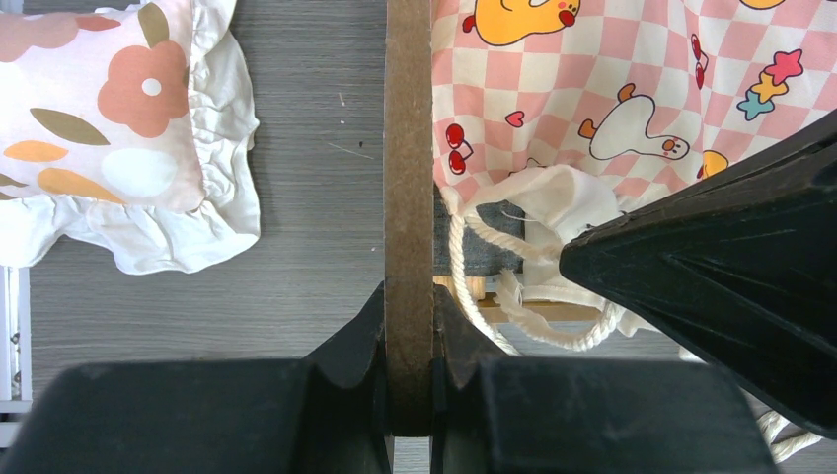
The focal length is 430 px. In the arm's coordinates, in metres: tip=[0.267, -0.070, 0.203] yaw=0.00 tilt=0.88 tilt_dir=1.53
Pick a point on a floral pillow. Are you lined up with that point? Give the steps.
Floral pillow: pixel (129, 123)
Spot straight below the gripper: (411, 290)
Gap right in the image ≈ -0.172 m
Gap up in the image ≈ 0.090 m
Image right, in the arm's axes = (cos(yaw), sin(yaw)) = (cos(0.00), sin(0.00)) = (1.000, 0.000)
Image up, in the arm's axes = (-sin(yaw), cos(yaw)) = (0.000, 1.000)
Move = gap right × image right + gap up × image up = -0.172 × (1.000, 0.000) + 0.090 × (0.000, 1.000) = (-0.172, 0.090) m
New position = tip + move = (0.267, -0.070) + (-0.172, 0.090) = (0.095, 0.020) m
Distance to move = √((-0.172)² + 0.090²) = 0.194 m
Lined up (within 0.02 m)? 0.194 ≥ 0.02, so no
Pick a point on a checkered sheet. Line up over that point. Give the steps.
Checkered sheet: pixel (632, 89)
Spot straight below the gripper: (411, 290)
Gap right in the image ≈ 0.100 m
Gap up in the image ≈ 0.086 m
Image right, in the arm's axes = (cos(yaw), sin(yaw)) = (cos(0.00), sin(0.00)) = (1.000, 0.000)
Image up, in the arm's axes = (-sin(yaw), cos(yaw)) = (0.000, 1.000)
Move = gap right × image right + gap up × image up = 0.100 × (1.000, 0.000) + 0.086 × (0.000, 1.000) = (0.100, 0.086) m
New position = tip + move = (0.267, -0.070) + (0.100, 0.086) = (0.367, 0.016) m
Distance to move = √(0.100² + 0.086²) = 0.132 m
Lined up before moving (within 0.02 m)? 0.132 ≥ 0.02, so no
